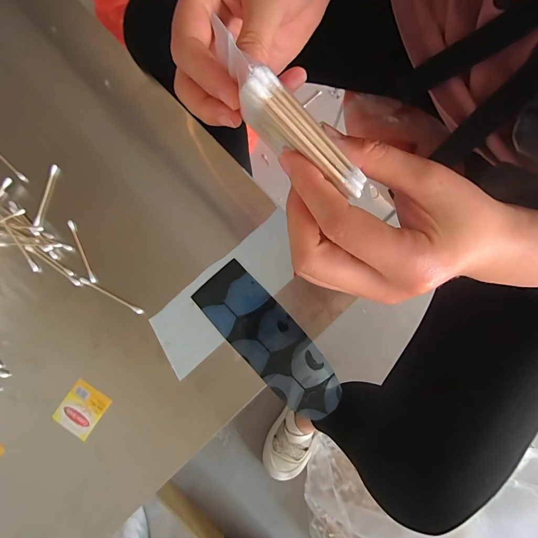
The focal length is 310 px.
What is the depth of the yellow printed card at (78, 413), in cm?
29.8
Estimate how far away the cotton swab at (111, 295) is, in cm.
31.8
